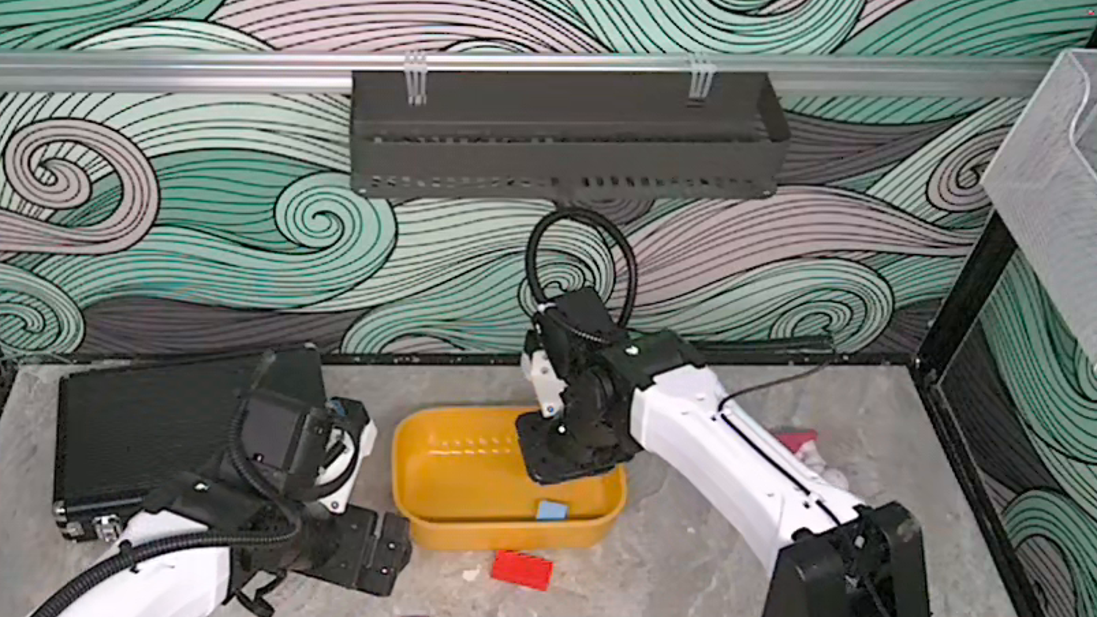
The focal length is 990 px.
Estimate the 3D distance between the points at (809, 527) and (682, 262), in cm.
62.9
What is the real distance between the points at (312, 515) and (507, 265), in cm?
53.8
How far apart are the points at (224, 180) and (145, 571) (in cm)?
64.0
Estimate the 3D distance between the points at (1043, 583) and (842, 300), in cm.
39.1
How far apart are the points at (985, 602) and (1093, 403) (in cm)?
22.7
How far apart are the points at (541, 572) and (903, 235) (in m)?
0.581
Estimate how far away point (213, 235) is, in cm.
115.2
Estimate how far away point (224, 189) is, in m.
1.104
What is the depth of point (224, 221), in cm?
113.6
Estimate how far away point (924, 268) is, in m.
1.182
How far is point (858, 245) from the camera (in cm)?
116.9
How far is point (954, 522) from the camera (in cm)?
108.7
